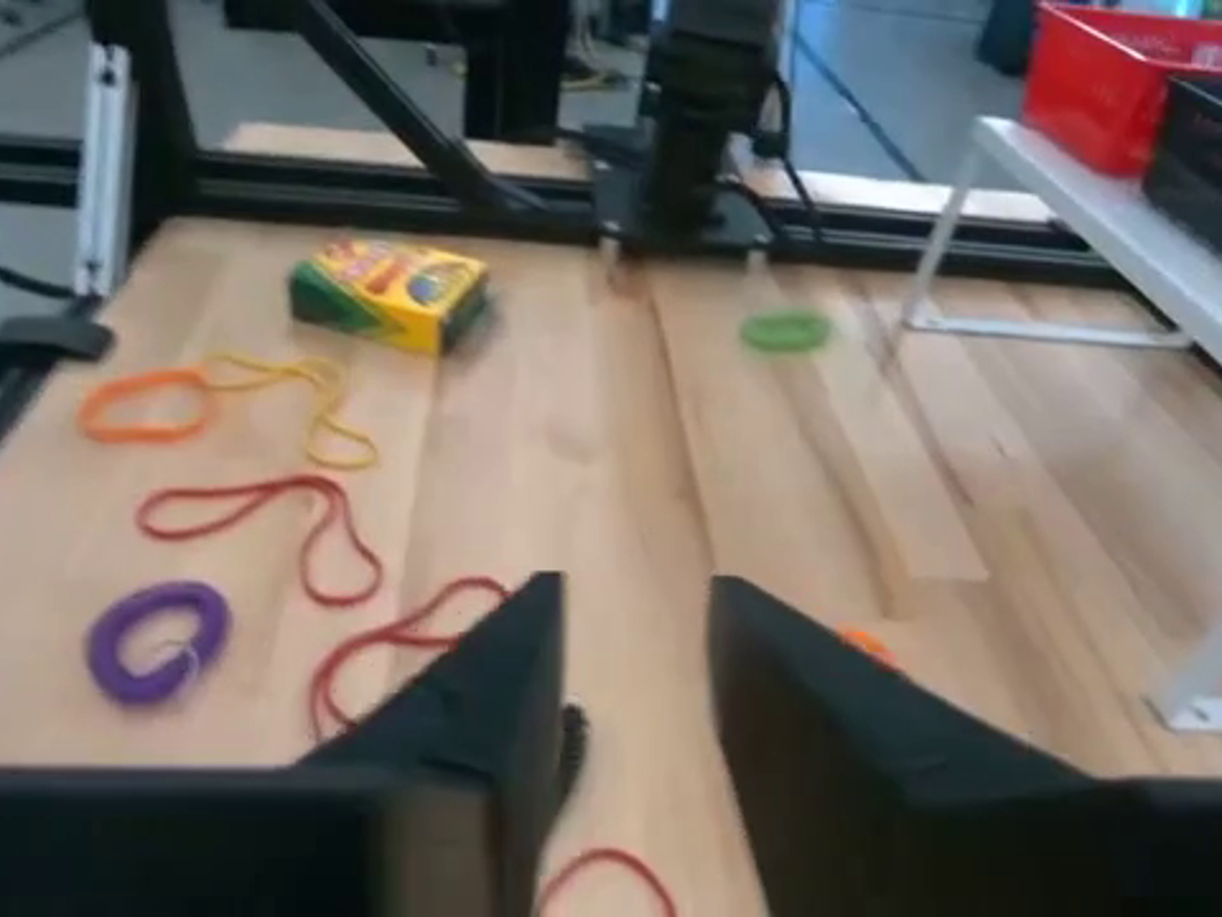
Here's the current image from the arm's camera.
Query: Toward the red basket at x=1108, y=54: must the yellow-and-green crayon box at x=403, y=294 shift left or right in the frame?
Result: Right
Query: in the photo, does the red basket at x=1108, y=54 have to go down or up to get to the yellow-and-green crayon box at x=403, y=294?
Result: Down
